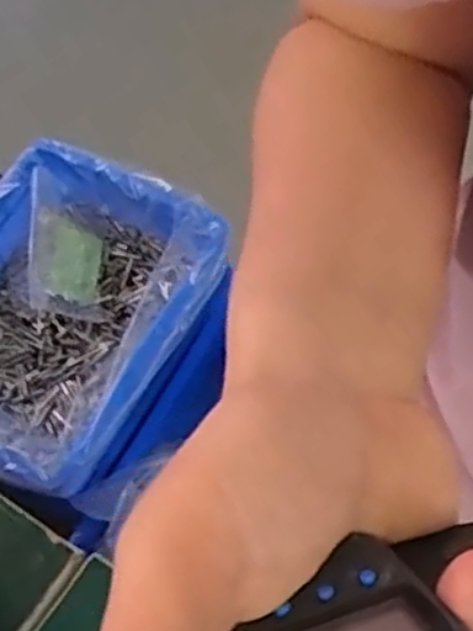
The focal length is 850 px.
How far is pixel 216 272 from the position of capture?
40.98 inches

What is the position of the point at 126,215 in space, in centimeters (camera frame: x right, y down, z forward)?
(-14.7, -12.9, 114.8)

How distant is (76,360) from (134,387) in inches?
5.60

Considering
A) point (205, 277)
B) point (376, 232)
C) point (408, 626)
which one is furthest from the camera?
point (205, 277)

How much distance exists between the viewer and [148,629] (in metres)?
0.133

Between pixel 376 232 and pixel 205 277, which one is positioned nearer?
pixel 376 232

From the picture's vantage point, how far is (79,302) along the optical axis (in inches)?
42.29

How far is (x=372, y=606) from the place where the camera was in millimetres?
158

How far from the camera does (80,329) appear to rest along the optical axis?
3.537ft

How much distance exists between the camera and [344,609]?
0.517ft

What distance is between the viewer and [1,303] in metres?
1.101

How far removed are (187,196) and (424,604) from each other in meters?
0.897

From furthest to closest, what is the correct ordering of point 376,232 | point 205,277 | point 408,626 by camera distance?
1. point 205,277
2. point 376,232
3. point 408,626

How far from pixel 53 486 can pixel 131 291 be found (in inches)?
11.94

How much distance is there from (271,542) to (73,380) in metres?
0.913

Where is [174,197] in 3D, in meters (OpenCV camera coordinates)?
(-0.075, -0.137, 1.038)

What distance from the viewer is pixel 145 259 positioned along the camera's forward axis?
3.698ft

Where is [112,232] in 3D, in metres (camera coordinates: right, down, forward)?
(-0.164, -0.106, 1.136)

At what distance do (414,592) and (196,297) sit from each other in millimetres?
874

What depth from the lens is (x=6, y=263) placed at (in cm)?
110.8

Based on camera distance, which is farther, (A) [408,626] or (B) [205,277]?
(B) [205,277]

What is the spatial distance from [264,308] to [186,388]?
2.850 ft
